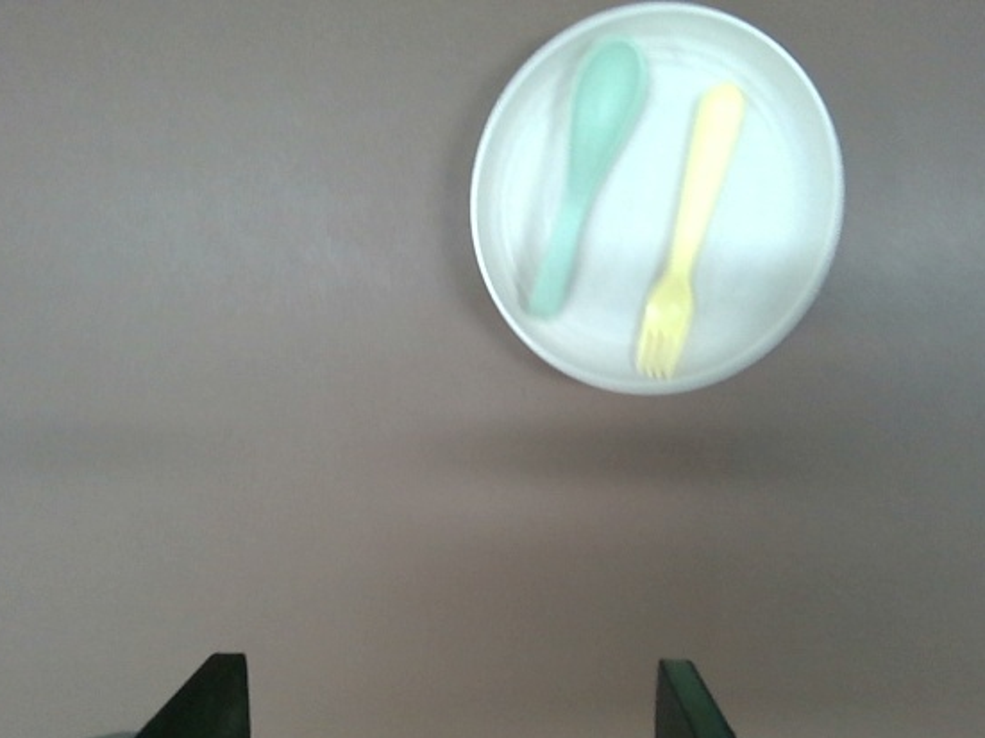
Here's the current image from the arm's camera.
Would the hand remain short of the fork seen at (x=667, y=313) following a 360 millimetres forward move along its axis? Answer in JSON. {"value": false}
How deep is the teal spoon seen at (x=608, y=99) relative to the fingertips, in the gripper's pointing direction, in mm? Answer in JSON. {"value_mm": 223}
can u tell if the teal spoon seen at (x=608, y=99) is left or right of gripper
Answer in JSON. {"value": "right"}
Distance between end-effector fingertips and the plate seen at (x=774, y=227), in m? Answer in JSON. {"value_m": 0.34}
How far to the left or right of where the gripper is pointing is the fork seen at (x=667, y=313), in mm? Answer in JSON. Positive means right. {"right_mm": 108}
